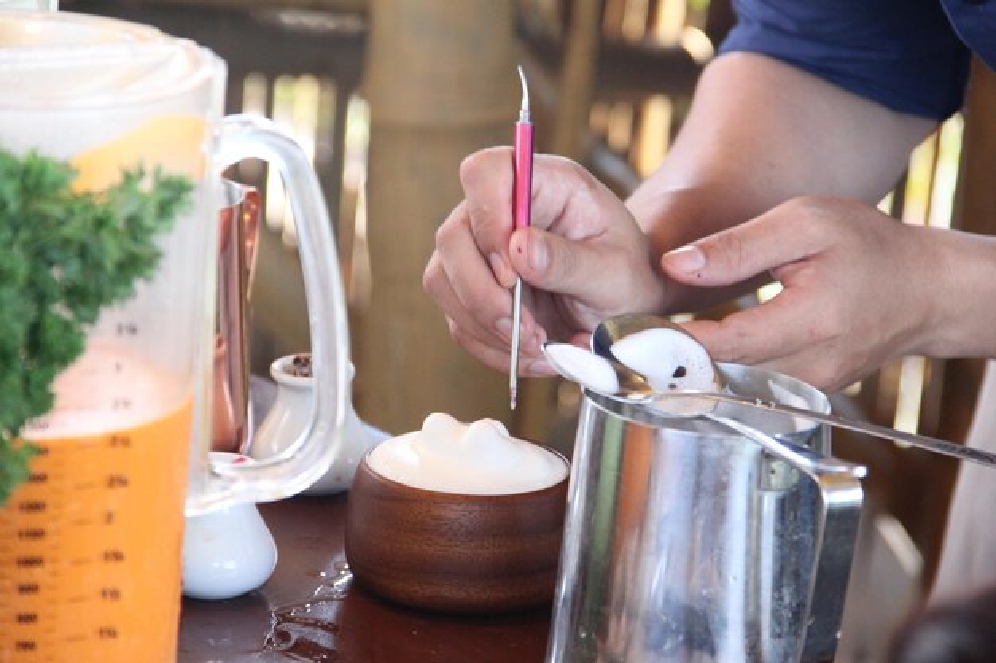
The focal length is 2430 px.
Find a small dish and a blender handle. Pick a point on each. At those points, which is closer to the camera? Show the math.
Small dish: at (454, 544), depth ≈ 88.7 cm
Blender handle: at (320, 325), depth ≈ 78.1 cm
Comparison: 78.1 < 88.7
Closer to the camera: blender handle
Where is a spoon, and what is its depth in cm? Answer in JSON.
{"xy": [641, 391], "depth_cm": 83.4}
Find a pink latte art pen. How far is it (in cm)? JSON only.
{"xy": [519, 217], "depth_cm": 104.1}
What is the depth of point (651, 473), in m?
0.795
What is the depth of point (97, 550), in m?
0.717
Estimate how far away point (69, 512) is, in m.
0.710
